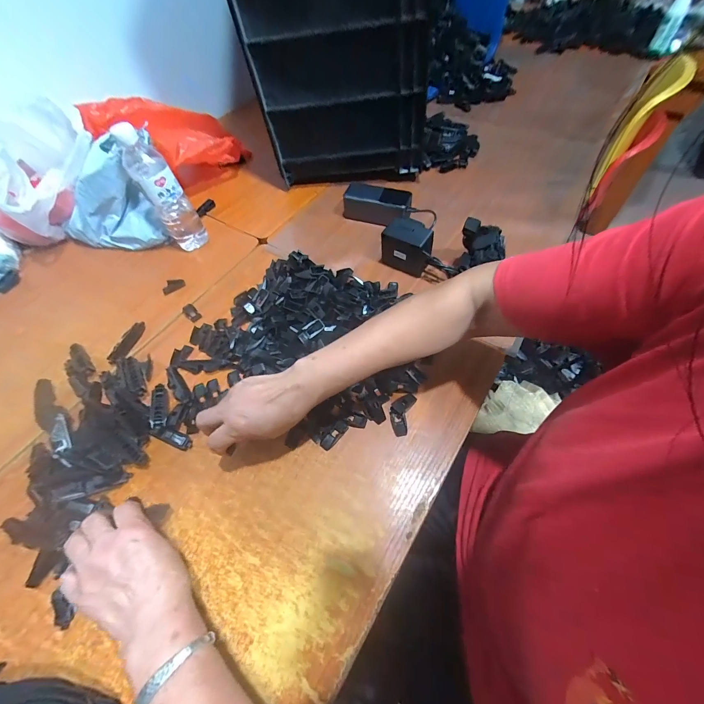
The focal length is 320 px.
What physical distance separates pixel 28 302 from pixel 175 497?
1.736 ft

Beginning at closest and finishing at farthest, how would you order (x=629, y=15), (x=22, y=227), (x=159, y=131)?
(x=22, y=227) → (x=159, y=131) → (x=629, y=15)

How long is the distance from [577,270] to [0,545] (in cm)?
69.4

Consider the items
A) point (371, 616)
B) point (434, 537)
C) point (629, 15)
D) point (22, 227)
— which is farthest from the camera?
point (629, 15)

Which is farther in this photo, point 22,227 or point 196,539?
point 22,227

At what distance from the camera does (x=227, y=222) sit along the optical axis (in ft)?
2.260

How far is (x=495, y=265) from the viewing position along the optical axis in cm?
34.1

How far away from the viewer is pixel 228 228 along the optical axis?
0.679 m

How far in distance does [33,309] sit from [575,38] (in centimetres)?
198.5

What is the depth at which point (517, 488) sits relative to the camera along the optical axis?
1.065 feet

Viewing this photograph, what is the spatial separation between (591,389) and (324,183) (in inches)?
26.95

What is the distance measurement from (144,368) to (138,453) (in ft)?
0.451

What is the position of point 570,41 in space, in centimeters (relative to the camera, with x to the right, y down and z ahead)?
(85.5, -121.2, 124.5)

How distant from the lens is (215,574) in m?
0.357

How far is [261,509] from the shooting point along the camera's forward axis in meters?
0.391

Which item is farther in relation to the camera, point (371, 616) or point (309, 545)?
point (309, 545)

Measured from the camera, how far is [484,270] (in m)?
0.342

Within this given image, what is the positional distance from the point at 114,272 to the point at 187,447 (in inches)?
16.80

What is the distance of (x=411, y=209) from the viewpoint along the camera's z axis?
0.609m

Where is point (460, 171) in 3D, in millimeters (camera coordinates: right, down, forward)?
(254, -423, 747)

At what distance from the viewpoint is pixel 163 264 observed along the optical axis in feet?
2.054

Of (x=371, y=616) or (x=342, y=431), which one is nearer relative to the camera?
(x=371, y=616)

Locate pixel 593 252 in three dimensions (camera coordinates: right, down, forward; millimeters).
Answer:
(188, -77, 246)
